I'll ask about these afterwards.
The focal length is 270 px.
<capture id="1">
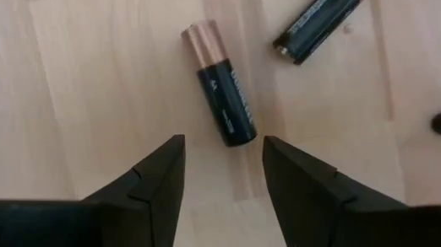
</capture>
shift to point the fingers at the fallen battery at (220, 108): left: 0.1 inches, up: 0.6 inches
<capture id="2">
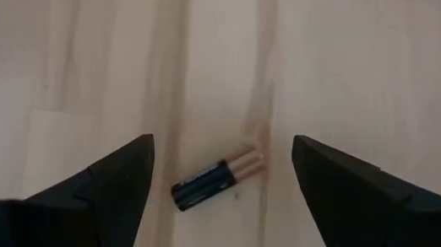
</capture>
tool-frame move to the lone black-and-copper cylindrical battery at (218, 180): left: 0.1 inches, down: 1.1 inches, forward: 0.5 inches
